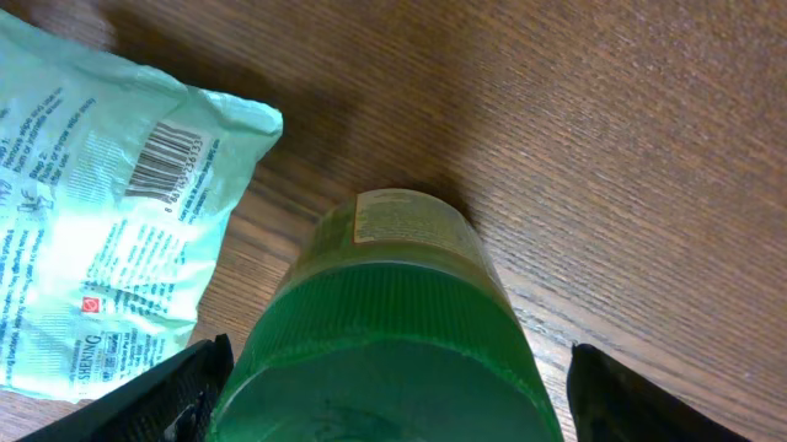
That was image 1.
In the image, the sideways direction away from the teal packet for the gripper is right.
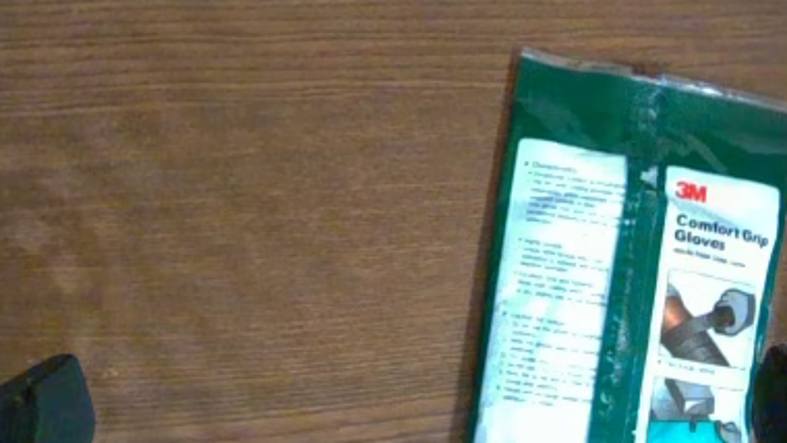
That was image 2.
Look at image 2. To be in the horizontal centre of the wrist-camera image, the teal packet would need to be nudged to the left.
